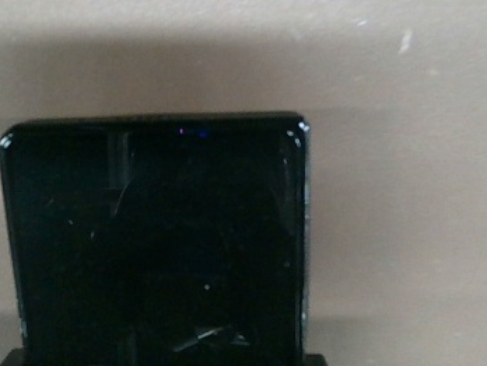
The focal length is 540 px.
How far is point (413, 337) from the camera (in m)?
0.17
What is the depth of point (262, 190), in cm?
11.9
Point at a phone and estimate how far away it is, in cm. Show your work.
Pixel: (158, 226)
Opposite edges: (20, 312), (305, 312)
Size in the image = 305 - 20 = 285 px
Physical size ≈ 6.9 cm
Distance from the camera = focal length · physical size / size in the image = 540 · 6.9 / 285 = 13.1 cm
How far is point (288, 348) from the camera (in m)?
0.13
